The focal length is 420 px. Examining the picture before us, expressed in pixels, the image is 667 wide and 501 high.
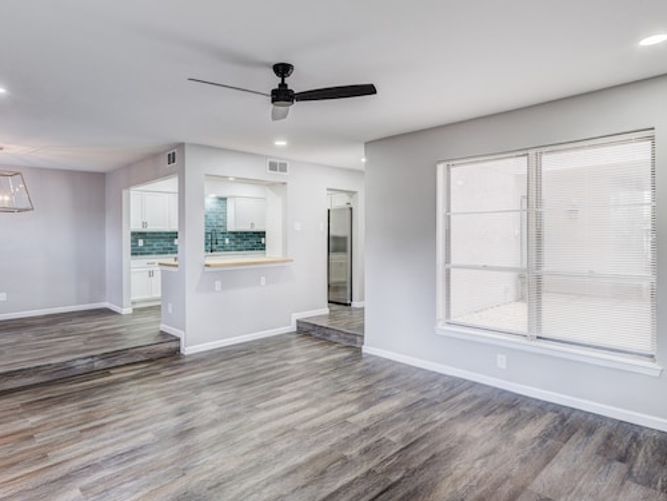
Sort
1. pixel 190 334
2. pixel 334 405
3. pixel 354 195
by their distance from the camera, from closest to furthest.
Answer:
pixel 334 405, pixel 190 334, pixel 354 195

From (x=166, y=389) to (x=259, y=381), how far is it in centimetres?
88

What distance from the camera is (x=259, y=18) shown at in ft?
6.88

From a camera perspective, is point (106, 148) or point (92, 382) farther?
point (106, 148)

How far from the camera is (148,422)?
3186mm

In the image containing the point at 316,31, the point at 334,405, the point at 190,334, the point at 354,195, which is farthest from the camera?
the point at 354,195

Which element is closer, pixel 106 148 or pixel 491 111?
pixel 491 111

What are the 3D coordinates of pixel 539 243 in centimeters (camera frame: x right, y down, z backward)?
(181, -6, -379)

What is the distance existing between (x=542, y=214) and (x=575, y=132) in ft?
2.33

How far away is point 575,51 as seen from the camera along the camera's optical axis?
2.63 m

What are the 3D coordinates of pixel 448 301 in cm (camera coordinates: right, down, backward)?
(120, 53, -446)

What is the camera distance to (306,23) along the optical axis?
7.10 feet

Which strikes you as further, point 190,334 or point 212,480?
point 190,334

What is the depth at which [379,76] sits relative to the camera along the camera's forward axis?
9.57 ft

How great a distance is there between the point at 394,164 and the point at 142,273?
502 cm

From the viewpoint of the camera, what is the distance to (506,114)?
152 inches

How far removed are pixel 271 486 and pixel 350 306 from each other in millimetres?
5093

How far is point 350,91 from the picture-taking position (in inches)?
100

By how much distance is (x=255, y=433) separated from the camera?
121 inches

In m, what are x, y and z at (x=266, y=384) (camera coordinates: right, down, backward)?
(-0.67, 1.30, -4.06)

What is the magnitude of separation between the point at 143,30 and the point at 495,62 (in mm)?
2168

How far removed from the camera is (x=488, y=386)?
406 centimetres

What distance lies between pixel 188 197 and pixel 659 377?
4.73m
